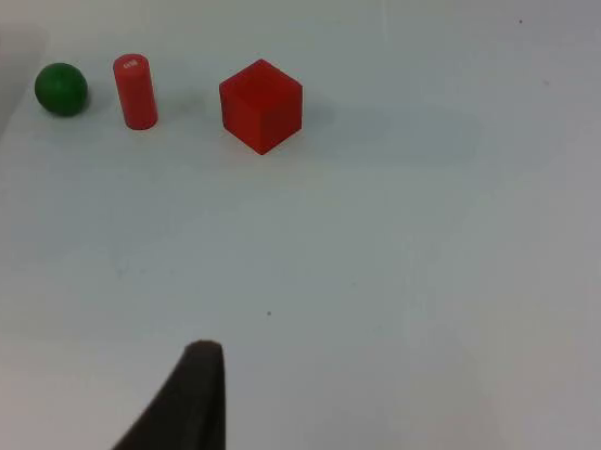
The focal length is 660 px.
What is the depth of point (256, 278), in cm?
46.8
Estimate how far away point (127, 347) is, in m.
0.43
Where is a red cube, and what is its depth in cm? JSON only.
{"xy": [259, 98], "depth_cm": 52.4}
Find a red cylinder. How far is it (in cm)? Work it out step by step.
Position in the image: (131, 69)
Opposite edges: (128, 54), (142, 129)
Apparent size = √((142 - 128)² + (129 - 54)²) = 76 px
Real size ≈ 6.5 cm
Depth = focal length · real size / apparent size = 660 · 6.5 / 76 = 56.4 cm
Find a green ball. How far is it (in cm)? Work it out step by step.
Position in the image: (60, 84)
Opposite edges: (35, 89), (87, 89)
Apparent size = 87 - 35 = 52 px
Real size ≈ 4.3 cm
Depth = focal length · real size / apparent size = 660 · 4.3 / 52 = 54.6 cm
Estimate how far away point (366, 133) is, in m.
0.56
